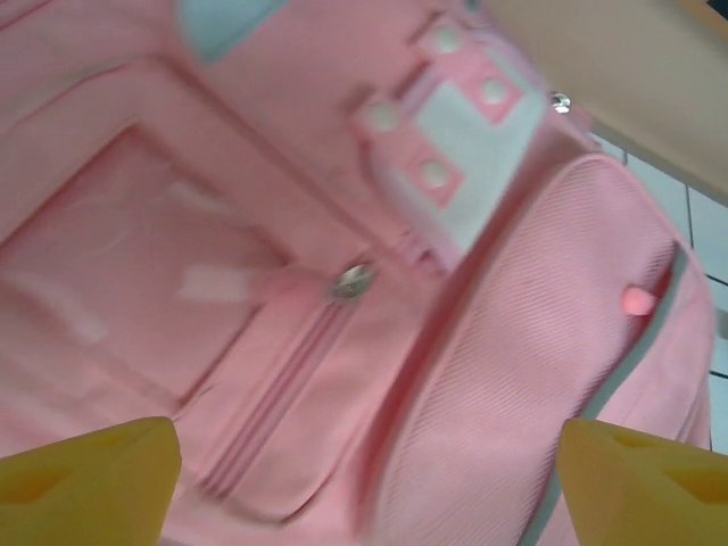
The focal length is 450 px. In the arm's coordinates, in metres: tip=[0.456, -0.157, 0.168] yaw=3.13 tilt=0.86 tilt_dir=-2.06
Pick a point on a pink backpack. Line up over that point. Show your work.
Pink backpack: pixel (316, 232)
Where the gripper would land: (264, 425)
Offset right in the picture: about 0.016 m
Offset up in the picture: about 0.076 m
Picture right, in the arm's axes = (cos(yaw), sin(yaw)) = (cos(3.13), sin(3.13)) = (-1.000, 0.012)
Picture up, in the arm's axes = (-sin(yaw), cos(yaw)) = (-0.012, -1.000)
Move = offset right * picture right + offset up * picture up = 0.016 * (-1.000, 0.012) + 0.076 * (-0.012, -1.000) = (-0.017, -0.076) m
Goal = tip + move = (0.456, -0.157) + (-0.017, -0.076) = (0.439, -0.233) m
Distance to move = sqrt((-0.017)^2 + (-0.076)^2) = 0.078 m
Already lined up (within 0.02 m)? 0.078 >= 0.02, so no
